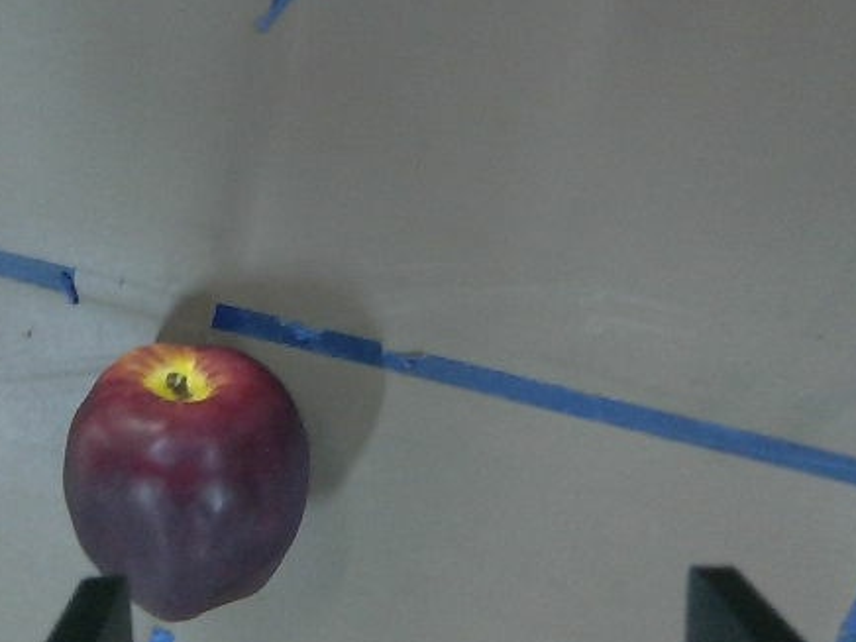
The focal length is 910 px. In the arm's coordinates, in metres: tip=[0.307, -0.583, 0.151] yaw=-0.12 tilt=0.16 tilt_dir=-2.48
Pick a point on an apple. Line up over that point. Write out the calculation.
Apple: pixel (185, 478)
Spot straight below the gripper: (423, 330)
Offset right in the picture ~ -0.067 m
Offset up in the picture ~ -0.026 m
Picture right, in the arm's axes = (cos(yaw), sin(yaw)) = (cos(-0.12), sin(-0.12)) = (0.993, -0.120)
Picture up, in the arm's axes = (-sin(yaw), cos(yaw)) = (0.120, 0.993)
Move = offset right * picture right + offset up * picture up = -0.067 * (0.993, -0.120) + (-0.026) * (0.120, 0.993) = (-0.070, -0.018) m
New position = tip + move = (0.307, -0.583) + (-0.070, -0.018) = (0.237, -0.601) m
Length of the move = sqrt((-0.070)**2 + (-0.018)**2) = 0.072 m
Lined up already (within 0.02 m)? 0.072 >= 0.02, so no
